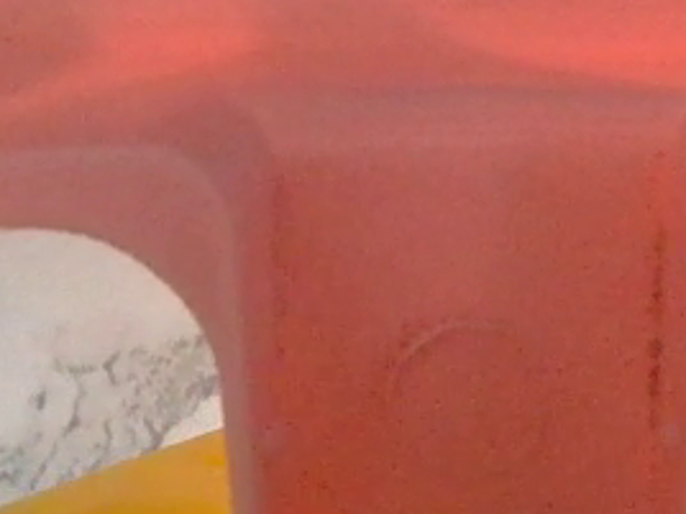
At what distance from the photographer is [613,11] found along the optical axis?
0.267 feet

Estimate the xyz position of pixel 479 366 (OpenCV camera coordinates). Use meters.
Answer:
(0.007, 0.006, 0.054)

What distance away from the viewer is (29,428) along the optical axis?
12.6 centimetres

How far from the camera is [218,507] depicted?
0.246 feet

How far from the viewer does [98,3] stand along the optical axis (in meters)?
0.09

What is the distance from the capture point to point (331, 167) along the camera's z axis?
5.1 centimetres

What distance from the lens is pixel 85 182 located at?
0.177ft

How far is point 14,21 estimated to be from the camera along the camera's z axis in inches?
3.23

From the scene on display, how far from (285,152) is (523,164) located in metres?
0.01

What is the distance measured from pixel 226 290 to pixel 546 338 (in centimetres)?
1.7

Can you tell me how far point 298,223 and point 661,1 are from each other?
47mm

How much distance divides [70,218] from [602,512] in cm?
3.3

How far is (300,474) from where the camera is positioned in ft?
0.19

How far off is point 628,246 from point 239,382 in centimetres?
2.2

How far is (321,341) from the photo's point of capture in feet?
0.18

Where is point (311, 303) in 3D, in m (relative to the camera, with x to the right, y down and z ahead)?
(-0.002, 0.002, 0.053)

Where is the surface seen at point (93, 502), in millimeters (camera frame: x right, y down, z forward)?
(-17, 17, 75)

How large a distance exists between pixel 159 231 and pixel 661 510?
3.1cm
